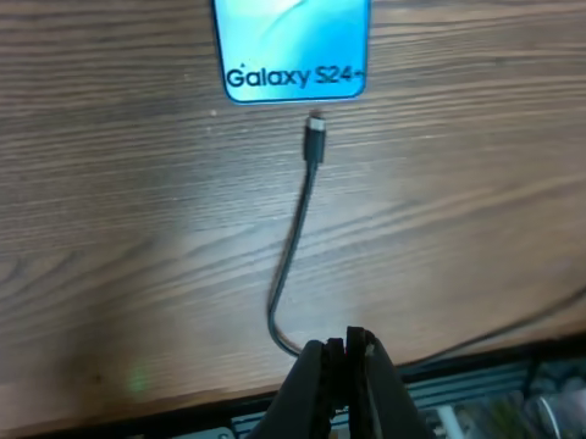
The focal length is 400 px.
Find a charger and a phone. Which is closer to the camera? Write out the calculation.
Charger: at (315, 138), depth ~ 22.9 cm
Phone: at (292, 49), depth ~ 19.5 cm
Compare the depths: 19.5 < 22.9
Closer to the camera: phone
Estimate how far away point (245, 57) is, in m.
0.194
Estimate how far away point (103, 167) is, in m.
0.224
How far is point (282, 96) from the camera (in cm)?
20.8
